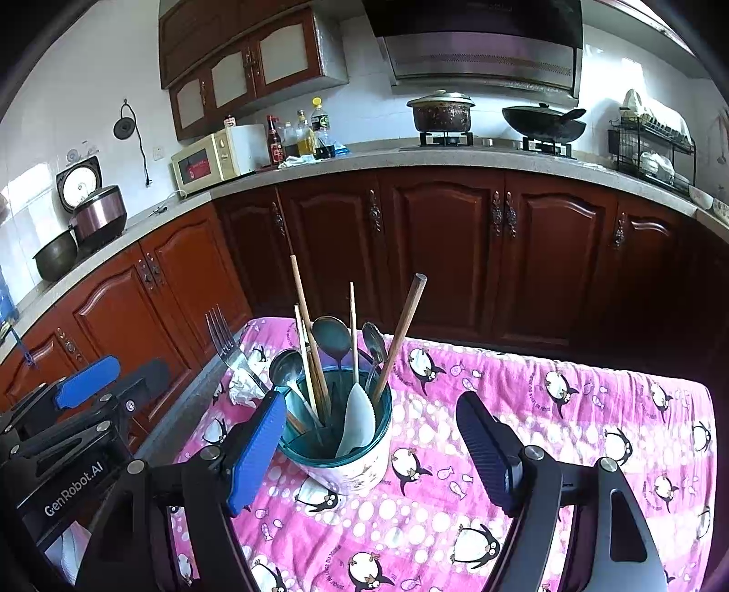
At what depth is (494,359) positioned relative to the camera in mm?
346

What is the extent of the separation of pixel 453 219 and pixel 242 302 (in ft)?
3.640

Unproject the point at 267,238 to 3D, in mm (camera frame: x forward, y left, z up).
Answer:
(1112, 426, 365)

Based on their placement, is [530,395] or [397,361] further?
[397,361]

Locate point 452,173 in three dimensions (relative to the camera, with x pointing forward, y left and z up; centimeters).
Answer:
(73.1, -25.5, 45.0)

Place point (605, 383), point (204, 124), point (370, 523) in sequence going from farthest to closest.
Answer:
point (204, 124) > point (605, 383) > point (370, 523)

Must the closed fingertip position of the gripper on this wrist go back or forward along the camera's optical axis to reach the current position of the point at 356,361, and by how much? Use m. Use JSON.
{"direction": "forward", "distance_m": 0.150}

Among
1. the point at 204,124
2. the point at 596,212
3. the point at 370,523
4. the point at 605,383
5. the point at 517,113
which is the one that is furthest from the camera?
the point at 204,124

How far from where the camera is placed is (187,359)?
3.541ft

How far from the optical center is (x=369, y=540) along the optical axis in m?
0.235

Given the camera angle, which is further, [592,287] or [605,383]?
[592,287]

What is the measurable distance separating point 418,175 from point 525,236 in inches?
15.28

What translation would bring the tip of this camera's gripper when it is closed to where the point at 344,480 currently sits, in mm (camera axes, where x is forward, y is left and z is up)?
(106, 22, -112)

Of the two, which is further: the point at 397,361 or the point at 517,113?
the point at 517,113

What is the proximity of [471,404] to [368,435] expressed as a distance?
0.140m

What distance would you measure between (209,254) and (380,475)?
122.0 centimetres

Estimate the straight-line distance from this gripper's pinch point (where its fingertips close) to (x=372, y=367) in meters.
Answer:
0.142

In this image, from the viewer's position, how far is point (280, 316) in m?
1.387

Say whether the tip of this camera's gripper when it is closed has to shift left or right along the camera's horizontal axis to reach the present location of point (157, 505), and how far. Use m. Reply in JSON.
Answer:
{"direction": "left", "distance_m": 0.070}

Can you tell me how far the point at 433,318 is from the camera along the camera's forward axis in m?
1.090

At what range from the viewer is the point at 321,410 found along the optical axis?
29.6 cm

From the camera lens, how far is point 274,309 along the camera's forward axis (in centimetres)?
137.7

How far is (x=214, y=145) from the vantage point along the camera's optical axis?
1057mm

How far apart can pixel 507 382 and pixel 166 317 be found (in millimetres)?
1191

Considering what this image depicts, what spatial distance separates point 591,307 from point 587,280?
0.117m

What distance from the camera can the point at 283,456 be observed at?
33.3cm

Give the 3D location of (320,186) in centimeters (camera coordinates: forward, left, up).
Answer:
(89.5, 16.3, 48.0)
